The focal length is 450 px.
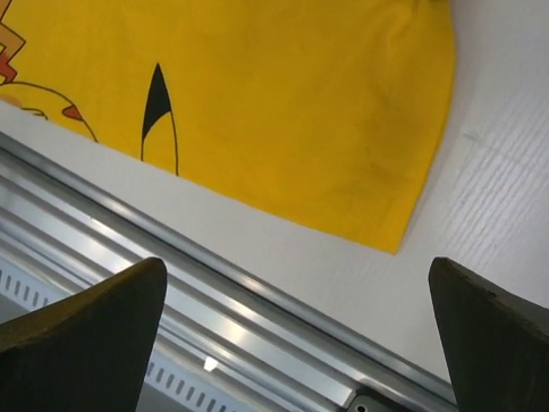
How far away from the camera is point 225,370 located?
38.9 cm

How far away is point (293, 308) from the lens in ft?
1.173

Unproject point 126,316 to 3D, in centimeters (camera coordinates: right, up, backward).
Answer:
(-3.9, -2.9, -12.0)

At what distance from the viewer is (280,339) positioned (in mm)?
371

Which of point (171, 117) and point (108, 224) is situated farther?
point (108, 224)

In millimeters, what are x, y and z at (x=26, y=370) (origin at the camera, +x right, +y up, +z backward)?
(-42, -28, -79)

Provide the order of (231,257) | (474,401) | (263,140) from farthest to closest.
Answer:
(231,257) > (263,140) > (474,401)

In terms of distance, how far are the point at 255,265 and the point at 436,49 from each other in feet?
0.671

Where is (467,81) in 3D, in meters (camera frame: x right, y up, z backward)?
(0.123, 0.080, -0.273)

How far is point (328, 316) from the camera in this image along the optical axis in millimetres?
350

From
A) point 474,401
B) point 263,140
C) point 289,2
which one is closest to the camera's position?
point 474,401

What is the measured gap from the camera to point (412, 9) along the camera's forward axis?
0.269 metres

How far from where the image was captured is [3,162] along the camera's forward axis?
1.324ft

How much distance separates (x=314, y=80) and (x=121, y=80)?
150 mm

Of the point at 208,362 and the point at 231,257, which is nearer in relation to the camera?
the point at 231,257

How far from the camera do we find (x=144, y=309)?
0.133m

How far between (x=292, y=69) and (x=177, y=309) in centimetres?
22.3

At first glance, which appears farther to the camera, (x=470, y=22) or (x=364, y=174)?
(x=364, y=174)

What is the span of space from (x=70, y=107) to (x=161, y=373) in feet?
0.800

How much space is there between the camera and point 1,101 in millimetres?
385

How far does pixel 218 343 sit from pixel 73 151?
20.2 cm

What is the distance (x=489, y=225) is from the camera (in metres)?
0.294

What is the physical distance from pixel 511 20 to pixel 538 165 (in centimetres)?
9.2
